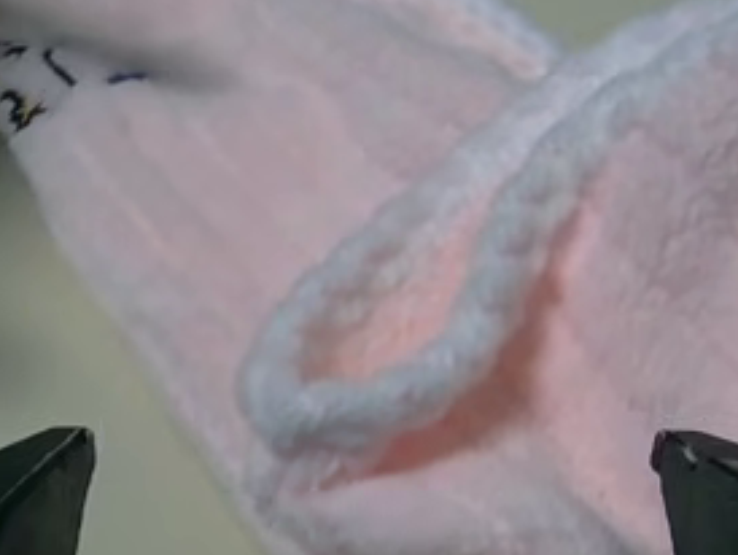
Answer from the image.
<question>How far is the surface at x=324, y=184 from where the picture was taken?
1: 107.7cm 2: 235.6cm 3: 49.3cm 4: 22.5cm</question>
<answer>4: 22.5cm</answer>
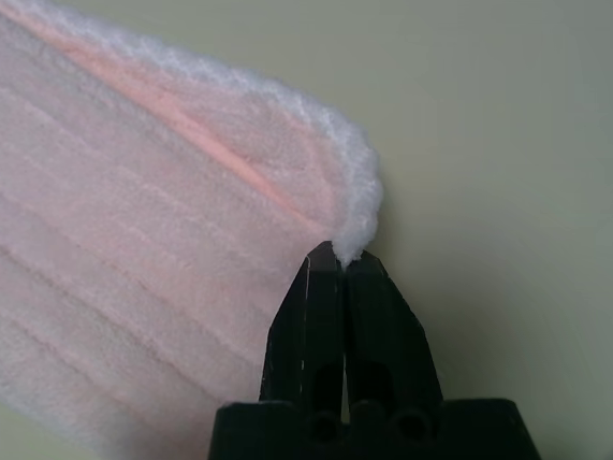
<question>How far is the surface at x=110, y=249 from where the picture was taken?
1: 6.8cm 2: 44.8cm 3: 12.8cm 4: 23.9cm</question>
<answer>3: 12.8cm</answer>
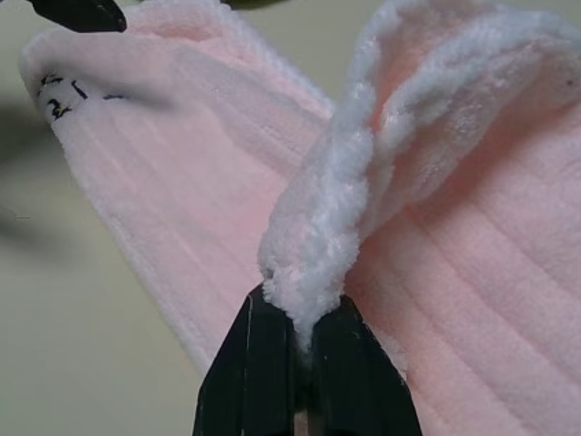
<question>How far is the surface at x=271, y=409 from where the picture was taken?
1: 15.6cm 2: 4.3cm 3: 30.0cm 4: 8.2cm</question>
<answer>4: 8.2cm</answer>
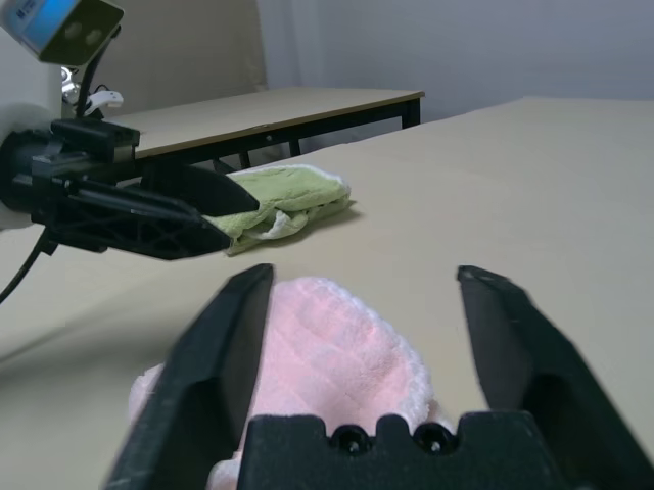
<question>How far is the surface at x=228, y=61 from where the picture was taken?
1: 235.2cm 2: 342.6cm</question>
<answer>1: 235.2cm</answer>
